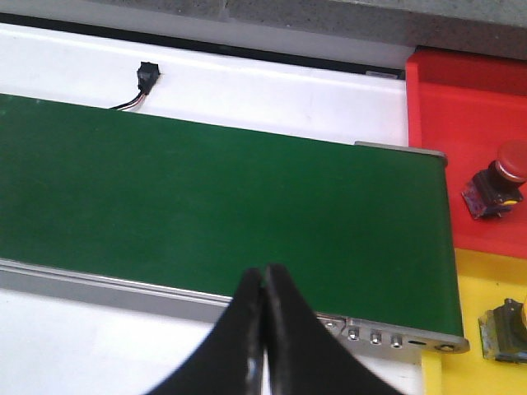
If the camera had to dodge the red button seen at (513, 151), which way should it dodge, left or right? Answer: Left
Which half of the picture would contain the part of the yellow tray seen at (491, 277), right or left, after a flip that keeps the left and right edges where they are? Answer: Right
